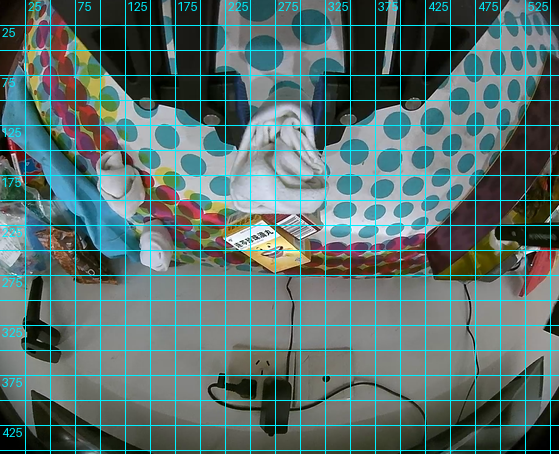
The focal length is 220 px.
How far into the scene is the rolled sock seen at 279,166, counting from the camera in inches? 3.4 in
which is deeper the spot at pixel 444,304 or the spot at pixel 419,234 the spot at pixel 444,304
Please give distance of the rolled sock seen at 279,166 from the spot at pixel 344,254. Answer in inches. 8.7 in
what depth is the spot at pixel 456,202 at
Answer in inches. 7.6 in
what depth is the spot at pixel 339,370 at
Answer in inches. 9.8 in
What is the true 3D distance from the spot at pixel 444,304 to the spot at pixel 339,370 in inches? 10.0 in
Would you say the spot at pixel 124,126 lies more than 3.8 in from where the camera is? yep
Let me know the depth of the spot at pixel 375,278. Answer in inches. 13.4 in
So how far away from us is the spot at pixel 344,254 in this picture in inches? 11.1 in
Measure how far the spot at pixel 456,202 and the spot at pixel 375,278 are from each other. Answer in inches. 7.6 in
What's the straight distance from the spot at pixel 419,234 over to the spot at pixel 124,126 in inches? 13.7 in
